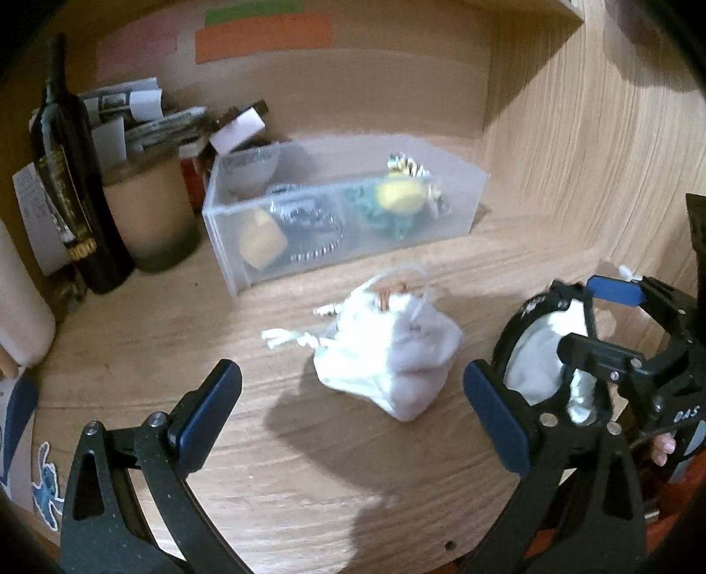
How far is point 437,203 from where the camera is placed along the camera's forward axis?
0.227 meters

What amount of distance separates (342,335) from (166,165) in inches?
8.21

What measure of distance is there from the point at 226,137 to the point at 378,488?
0.376m

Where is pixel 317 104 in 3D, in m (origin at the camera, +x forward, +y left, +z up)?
(0.348, 0.054, 0.279)

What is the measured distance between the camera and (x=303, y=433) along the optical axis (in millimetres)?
129

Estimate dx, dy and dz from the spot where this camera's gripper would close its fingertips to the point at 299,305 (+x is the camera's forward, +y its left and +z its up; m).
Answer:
(0.067, 0.039, 0.020)

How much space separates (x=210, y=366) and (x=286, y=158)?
0.800 ft

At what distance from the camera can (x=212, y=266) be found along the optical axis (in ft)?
0.757

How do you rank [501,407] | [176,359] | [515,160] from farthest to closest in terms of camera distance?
1. [515,160]
2. [176,359]
3. [501,407]

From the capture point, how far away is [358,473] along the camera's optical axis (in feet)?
0.373

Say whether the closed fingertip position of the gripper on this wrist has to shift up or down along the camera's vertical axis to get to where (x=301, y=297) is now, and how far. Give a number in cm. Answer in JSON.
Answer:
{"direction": "up", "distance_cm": 2.6}

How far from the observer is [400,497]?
0.338 feet

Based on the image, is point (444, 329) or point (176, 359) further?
point (176, 359)

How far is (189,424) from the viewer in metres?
0.062

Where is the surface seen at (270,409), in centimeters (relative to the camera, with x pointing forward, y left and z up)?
(13.9, 4.7, -7.0)

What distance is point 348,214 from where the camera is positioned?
20.0 centimetres

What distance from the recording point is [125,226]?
178mm

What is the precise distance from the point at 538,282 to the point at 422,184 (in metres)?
0.149

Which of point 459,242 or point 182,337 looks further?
point 459,242

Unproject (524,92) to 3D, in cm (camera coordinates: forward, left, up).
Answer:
(30.6, -29.7, 33.4)

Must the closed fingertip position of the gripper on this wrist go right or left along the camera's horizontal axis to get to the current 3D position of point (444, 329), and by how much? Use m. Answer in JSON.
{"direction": "right", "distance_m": 0.042}

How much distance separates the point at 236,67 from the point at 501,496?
1.705 ft

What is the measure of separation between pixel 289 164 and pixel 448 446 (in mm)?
318

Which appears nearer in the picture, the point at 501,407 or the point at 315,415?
the point at 501,407

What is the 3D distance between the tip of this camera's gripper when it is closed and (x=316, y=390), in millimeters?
38

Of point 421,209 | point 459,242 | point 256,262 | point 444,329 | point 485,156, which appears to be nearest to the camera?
point 444,329

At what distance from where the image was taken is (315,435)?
0.422 feet
